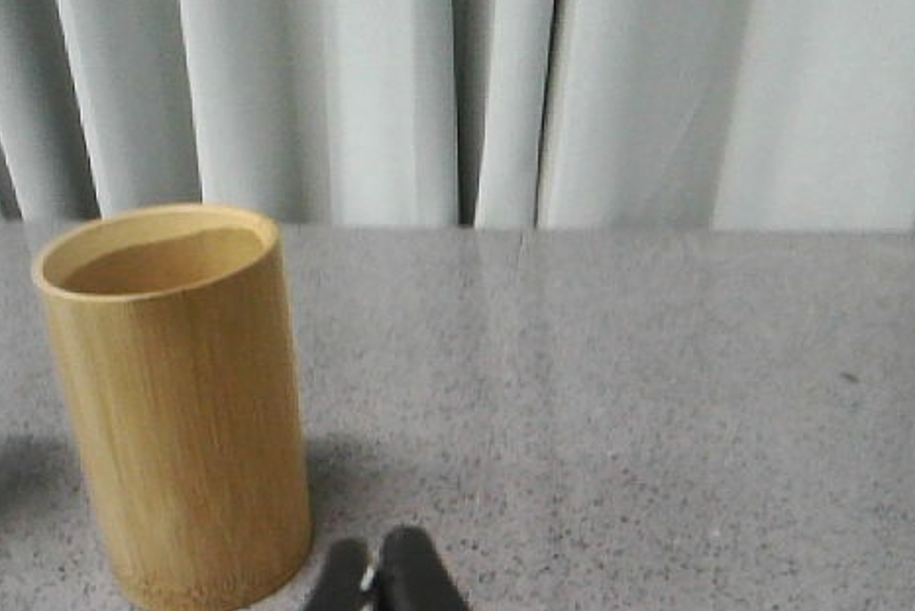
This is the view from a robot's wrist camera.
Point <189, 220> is 12.4 centimeters above the work surface.
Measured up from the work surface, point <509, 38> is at 12.7 centimeters.
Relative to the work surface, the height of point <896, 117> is 7.2 centimeters.
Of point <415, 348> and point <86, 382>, point <415, 348> is lower.
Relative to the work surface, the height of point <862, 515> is 0.0 centimeters.
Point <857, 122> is 6.8 centimeters above the work surface.
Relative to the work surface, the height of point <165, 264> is 10.8 centimeters.
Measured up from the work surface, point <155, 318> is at 12.1 centimeters.
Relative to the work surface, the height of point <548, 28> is 13.1 centimeters.
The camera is 24.7 centimeters above the work surface.
